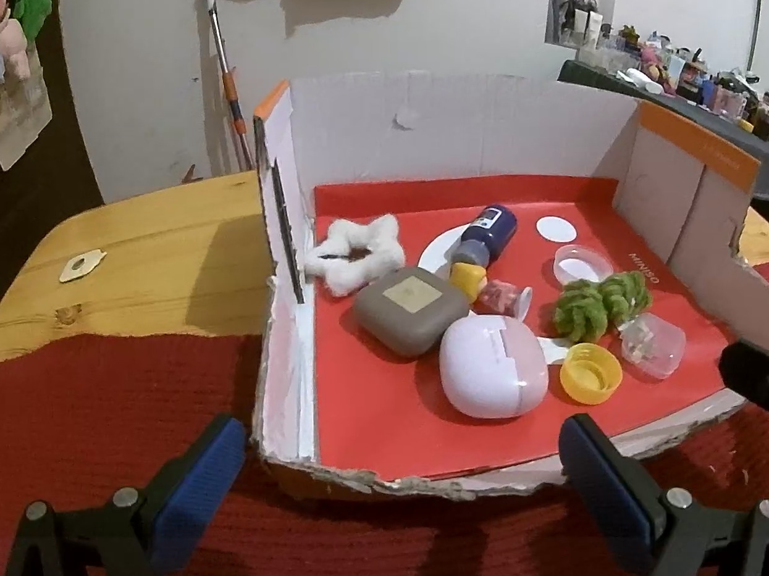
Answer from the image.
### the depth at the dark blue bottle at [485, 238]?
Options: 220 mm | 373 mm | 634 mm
220 mm

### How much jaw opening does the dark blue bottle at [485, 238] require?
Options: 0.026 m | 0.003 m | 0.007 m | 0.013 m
0.026 m

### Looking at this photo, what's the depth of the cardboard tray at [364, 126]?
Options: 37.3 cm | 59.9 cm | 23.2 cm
23.2 cm

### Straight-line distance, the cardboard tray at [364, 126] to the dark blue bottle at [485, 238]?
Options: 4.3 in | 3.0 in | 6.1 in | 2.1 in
4.3 in

